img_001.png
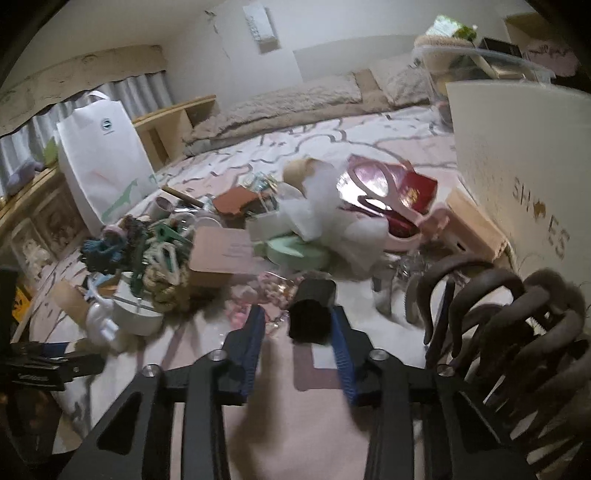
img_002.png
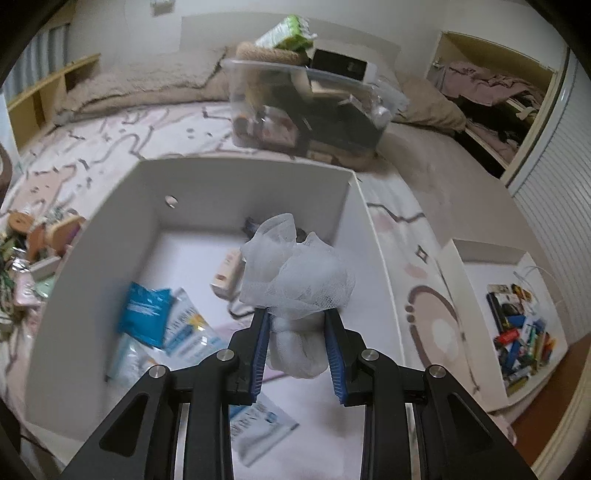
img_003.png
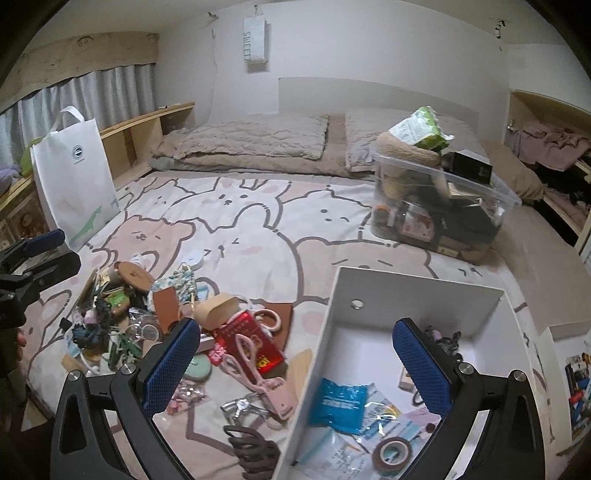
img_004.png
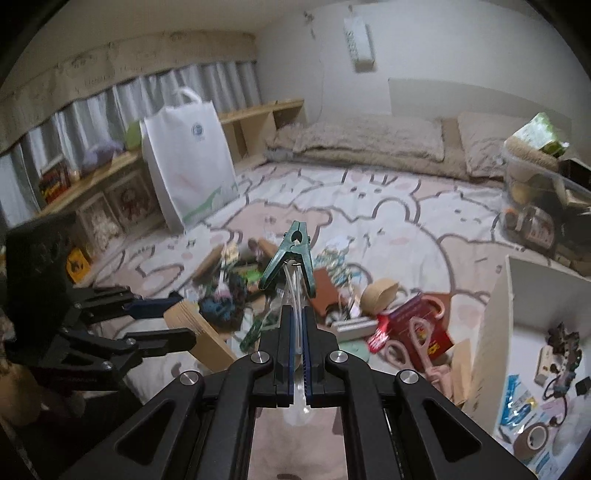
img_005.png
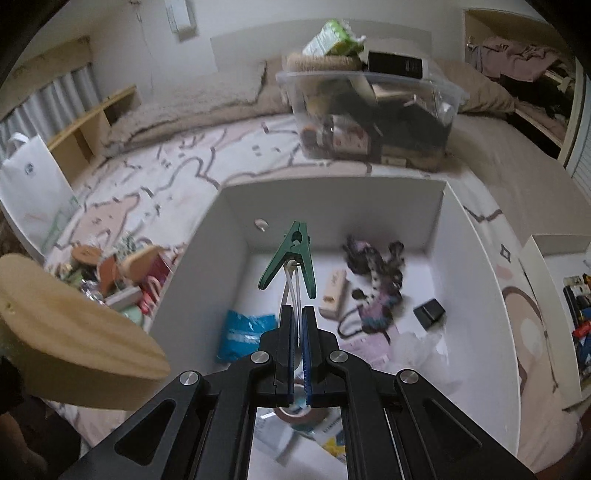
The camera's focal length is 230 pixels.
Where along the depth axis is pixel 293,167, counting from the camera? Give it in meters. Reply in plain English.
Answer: Close to 0.473m.
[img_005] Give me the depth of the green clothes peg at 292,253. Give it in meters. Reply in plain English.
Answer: Its depth is about 0.137m.
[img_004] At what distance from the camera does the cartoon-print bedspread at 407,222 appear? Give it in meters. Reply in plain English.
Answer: Maybe 0.509m.
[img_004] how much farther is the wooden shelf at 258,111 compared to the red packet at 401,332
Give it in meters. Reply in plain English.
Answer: by 0.724m
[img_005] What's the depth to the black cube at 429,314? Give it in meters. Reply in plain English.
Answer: About 0.209m.
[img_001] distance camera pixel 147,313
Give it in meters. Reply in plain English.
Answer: Maybe 0.147m.
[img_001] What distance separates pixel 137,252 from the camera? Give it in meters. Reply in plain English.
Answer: Depth: 0.163m.
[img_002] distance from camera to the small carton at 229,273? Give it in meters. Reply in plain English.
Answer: Somewhere near 0.246m.
